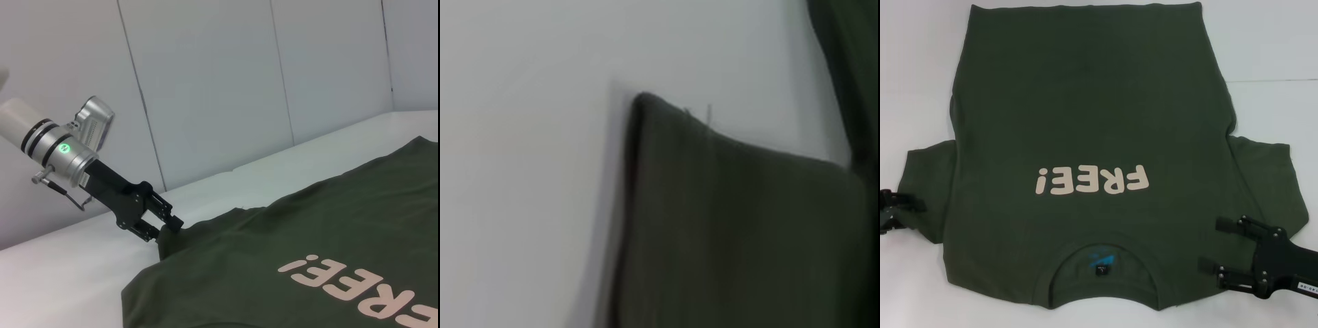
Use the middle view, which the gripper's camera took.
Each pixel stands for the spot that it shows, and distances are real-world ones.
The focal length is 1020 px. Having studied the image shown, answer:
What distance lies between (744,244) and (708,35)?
0.059 metres

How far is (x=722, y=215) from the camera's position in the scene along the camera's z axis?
0.826 ft

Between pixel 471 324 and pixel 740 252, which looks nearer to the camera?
pixel 471 324

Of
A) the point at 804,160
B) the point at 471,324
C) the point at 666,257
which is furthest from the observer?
the point at 804,160

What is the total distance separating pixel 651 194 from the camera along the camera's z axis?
0.773ft

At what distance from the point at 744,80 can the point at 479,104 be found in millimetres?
94

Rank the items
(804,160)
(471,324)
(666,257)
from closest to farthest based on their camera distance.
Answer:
(471,324), (666,257), (804,160)

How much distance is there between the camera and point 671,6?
0.271 metres

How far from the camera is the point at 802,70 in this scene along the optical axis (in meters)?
0.305

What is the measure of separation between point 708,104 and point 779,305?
5.4 centimetres

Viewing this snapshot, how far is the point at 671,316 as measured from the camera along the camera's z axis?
228 mm

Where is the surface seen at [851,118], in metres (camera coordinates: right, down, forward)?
(0.056, -0.013, 0.313)

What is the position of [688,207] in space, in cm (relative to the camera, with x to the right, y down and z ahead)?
(0.7, 1.0, 24.3)

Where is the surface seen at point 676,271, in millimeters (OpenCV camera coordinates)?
(4, 24, 234)

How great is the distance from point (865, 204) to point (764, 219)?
4.6 cm

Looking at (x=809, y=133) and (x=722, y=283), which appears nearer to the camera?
(x=722, y=283)

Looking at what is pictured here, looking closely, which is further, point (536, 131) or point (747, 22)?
point (747, 22)

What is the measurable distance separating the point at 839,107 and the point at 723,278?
0.088m

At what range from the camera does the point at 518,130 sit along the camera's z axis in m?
0.215

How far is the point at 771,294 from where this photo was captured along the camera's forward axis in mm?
255

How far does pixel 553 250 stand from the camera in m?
0.210

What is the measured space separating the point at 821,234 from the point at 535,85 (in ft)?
0.312

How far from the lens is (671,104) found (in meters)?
0.252
